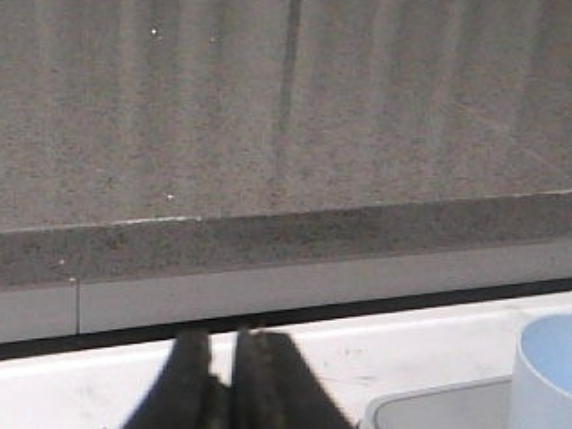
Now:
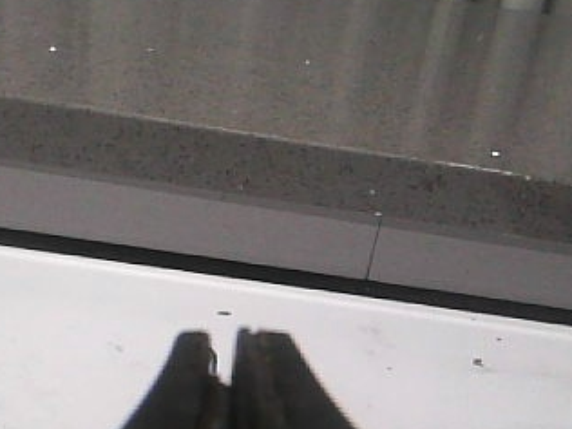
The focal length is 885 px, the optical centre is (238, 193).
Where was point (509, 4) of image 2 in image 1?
out of view
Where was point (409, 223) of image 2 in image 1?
[104, 278]
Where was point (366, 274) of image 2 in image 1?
[77, 329]
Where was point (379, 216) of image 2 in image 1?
[74, 280]
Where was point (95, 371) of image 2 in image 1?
out of view
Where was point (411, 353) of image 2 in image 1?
[125, 404]
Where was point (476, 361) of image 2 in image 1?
hidden
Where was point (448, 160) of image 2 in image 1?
[125, 216]
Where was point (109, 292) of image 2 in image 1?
out of view
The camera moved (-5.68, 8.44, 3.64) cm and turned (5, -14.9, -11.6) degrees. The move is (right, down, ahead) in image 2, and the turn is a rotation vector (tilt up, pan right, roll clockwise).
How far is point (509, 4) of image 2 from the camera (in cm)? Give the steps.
Same point in image 1: out of view, so can't triangulate
Estimated depth ≈ 112.8 cm
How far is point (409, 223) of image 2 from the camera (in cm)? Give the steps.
Same point in image 1: (104, 278)
Lens distortion: small
Corrected for the turn = (104, 278) rotated by (-5, 14.9, 11.6) degrees = (312, 350)
Shift in y = 350 - 223 = 127 px
Pixels from centre = 350 - 193 = 157 px
Depth = (focal length · move down - pixels from centre · move ahead) / shift = (885 · 8.44 - 157 · 3.64) / 127 = (7469.4 - 571.48) / 127 = 6897.92 / 127 = 54.3 cm
